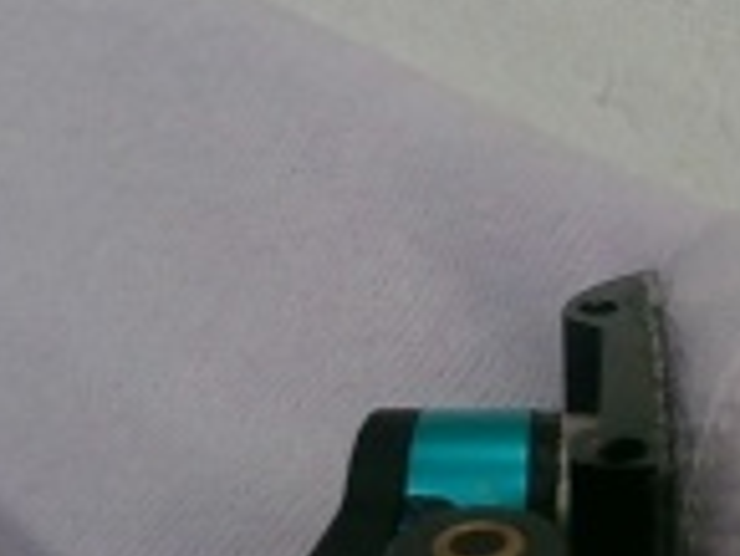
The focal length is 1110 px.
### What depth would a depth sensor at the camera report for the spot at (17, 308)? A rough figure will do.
144 mm

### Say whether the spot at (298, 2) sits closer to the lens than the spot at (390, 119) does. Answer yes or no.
No

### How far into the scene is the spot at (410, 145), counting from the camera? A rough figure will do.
128 mm

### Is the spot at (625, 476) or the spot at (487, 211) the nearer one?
The spot at (625, 476)

